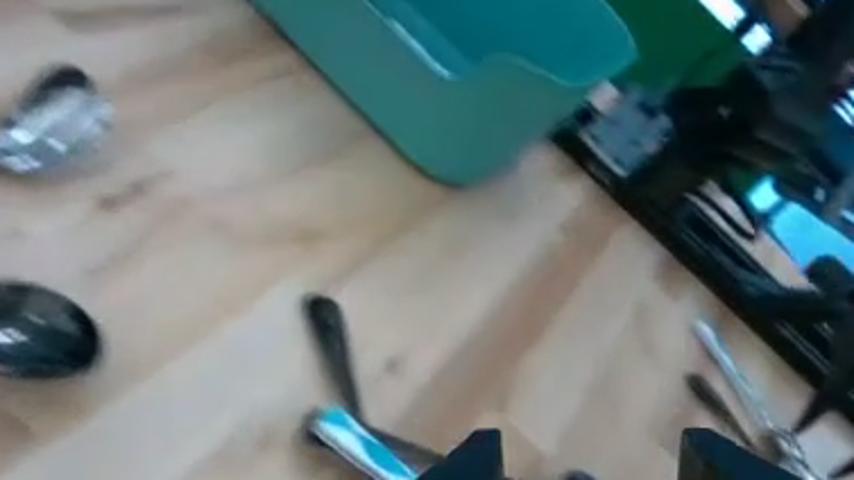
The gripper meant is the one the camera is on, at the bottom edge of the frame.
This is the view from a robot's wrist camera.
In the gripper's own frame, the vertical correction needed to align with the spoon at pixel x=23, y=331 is 3.7 cm down.
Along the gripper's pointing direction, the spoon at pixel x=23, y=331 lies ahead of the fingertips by 16.2 cm.
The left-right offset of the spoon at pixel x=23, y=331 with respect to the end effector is 20.1 cm left.
